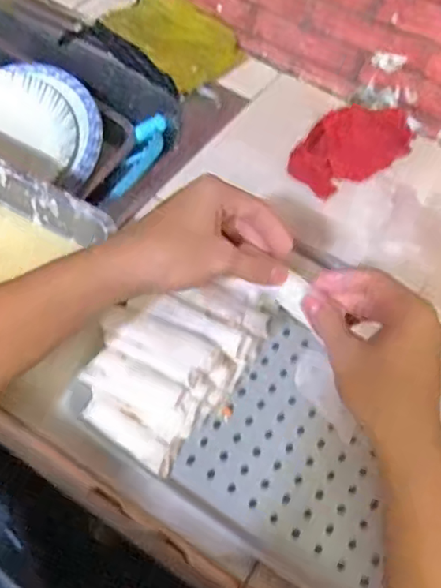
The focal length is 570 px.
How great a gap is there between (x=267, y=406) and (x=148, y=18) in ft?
1.887

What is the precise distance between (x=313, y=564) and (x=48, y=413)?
25.2cm

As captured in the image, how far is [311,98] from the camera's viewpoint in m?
0.813

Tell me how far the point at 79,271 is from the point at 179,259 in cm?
7.2

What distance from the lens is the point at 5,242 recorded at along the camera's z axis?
570 mm

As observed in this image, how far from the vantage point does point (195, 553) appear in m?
0.436

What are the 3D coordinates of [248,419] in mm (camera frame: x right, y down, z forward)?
(24, 117, 511)

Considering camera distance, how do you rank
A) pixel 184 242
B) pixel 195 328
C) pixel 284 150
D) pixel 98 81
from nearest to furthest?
pixel 184 242
pixel 195 328
pixel 284 150
pixel 98 81

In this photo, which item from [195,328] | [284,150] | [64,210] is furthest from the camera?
[284,150]

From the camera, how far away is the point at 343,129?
2.390 ft

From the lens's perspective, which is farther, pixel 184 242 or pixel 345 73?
pixel 345 73

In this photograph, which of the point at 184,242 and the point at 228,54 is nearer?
the point at 184,242

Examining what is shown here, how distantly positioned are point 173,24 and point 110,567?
27.69 inches

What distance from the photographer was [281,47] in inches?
32.56

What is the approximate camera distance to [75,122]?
77.6 cm

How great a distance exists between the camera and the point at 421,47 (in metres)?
0.732

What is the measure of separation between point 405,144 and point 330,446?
1.407ft

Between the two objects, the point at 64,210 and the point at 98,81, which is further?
the point at 98,81

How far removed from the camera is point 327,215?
68.1 cm

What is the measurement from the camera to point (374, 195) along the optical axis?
2.320 ft

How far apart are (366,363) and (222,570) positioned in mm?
201

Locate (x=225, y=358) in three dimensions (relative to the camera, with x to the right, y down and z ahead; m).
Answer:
(0.002, 0.061, 0.506)

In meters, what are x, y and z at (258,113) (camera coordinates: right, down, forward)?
(0.042, -0.222, 0.785)
